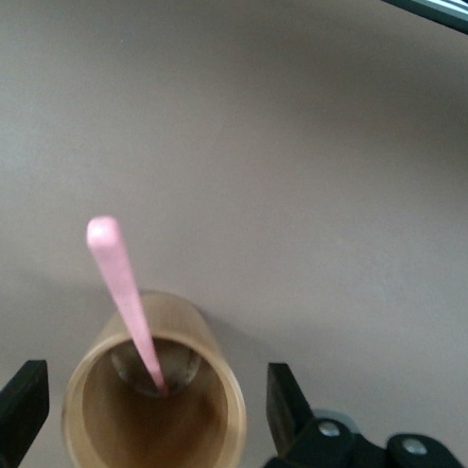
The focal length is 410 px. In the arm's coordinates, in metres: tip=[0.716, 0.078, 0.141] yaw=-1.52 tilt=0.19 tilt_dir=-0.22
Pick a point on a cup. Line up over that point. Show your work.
Cup: pixel (125, 431)
Spot straight below the gripper: (161, 368)
Error right in the picture ~ -0.022 m
Error up in the picture ~ -0.051 m
Picture right, in the arm's axes = (cos(yaw), sin(yaw)) = (cos(-1.52), sin(-1.52)) = (0.051, -0.999)
Picture up, in the arm's axes = (-sin(yaw), cos(yaw)) = (0.999, 0.051)
Move = error right * picture right + error up * picture up = -0.022 * (0.051, -0.999) + (-0.051) * (0.999, 0.051) = (-0.052, 0.019) m
Target = tip + move = (0.716, 0.078) + (-0.052, 0.019) = (0.664, 0.097) m
Distance to move = sqrt((-0.052)**2 + 0.019**2) = 0.055 m
Lined up to begin with (within 0.02 m)? 0.055 >= 0.02, so no
